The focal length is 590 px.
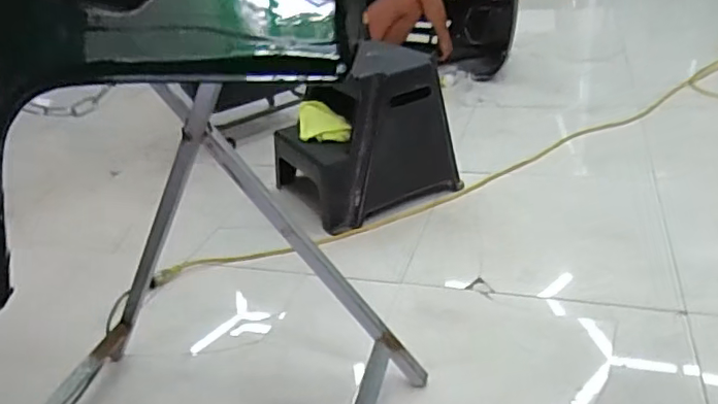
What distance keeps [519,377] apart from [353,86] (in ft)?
2.885

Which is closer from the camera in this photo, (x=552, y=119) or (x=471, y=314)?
(x=471, y=314)

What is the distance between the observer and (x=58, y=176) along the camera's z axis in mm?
2055

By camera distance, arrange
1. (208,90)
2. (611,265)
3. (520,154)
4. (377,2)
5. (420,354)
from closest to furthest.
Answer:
(208,90) → (420,354) → (611,265) → (520,154) → (377,2)

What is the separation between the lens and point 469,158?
2013mm

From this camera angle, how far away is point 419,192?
1.683 metres

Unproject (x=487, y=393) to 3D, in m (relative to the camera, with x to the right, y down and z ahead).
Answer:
(0.236, 0.352, 1.083)

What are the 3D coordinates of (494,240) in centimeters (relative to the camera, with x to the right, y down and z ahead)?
(36.7, 10.5, 159.2)

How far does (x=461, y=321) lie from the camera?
1231mm

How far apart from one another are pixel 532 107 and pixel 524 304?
1.181m

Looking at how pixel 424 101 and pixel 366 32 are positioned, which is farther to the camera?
pixel 366 32

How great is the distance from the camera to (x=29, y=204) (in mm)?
1956

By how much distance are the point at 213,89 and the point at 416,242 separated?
29.96 inches

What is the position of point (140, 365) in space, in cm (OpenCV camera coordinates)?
(-46.5, 34.8, 125.3)

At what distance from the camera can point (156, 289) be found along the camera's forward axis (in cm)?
147.1

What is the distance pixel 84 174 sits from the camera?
2142mm

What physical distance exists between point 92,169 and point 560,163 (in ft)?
5.340

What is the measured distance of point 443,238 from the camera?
1561 millimetres

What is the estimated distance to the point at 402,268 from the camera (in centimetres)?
146.7

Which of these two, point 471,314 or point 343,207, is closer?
point 471,314

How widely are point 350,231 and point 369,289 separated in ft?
1.165

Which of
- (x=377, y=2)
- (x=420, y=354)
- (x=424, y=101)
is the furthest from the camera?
(x=377, y=2)

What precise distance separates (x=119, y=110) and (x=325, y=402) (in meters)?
1.598
